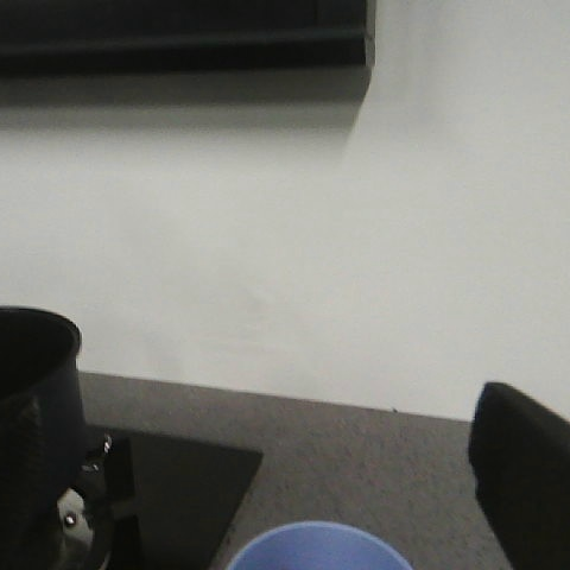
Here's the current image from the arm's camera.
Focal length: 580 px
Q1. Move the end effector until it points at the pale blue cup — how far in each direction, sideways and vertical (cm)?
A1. right by 2.5cm; down by 15.0cm

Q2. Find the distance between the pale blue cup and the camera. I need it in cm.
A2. about 28.0cm

